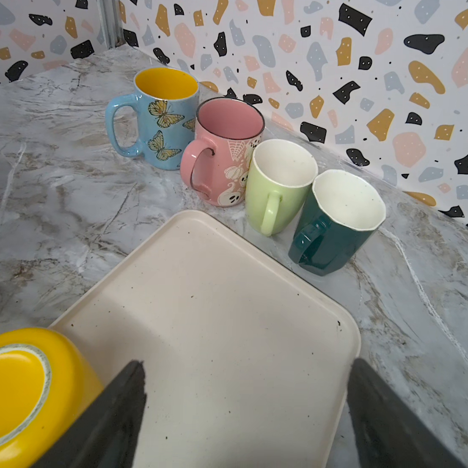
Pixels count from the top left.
Please state whether the green mug located at (283, 172) is down or up from the cream plastic tray located at (246, 345) in the image frame. up
Should the robot shift its gripper right or left to make more space between the gripper and the pink mug located at (215, 165)? right
In the image, is the cream plastic tray located at (246, 345) up or down from the pink mug located at (215, 165)? down
moving the gripper 70cm forward: do the fingertips end up past the green mug located at (283, 172)? (yes/no) yes
Is the gripper currently left of the green mug located at (283, 172)? (yes/no) yes
